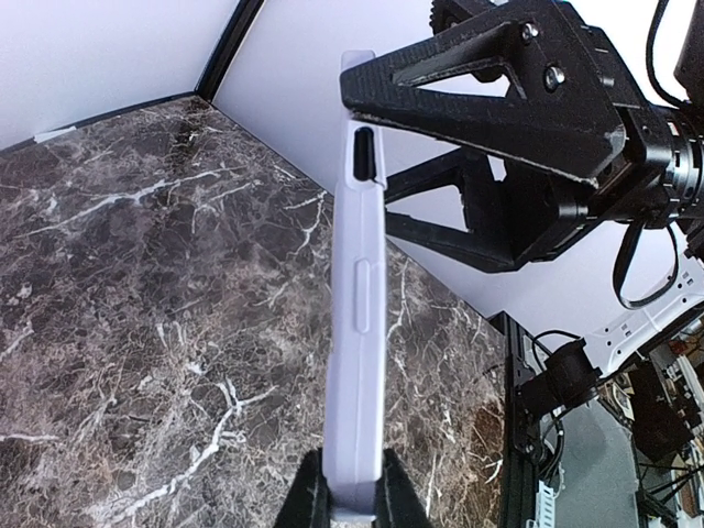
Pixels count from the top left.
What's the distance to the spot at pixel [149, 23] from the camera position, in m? Roughly 0.398 m.
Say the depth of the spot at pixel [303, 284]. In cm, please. 43.9 cm or so.
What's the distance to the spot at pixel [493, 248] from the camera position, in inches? I'd estimate 6.9 in.
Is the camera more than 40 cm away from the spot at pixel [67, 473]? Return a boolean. false
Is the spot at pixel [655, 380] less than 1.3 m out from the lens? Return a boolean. false
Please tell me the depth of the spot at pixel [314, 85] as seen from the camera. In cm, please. It's about 60.4 cm away.
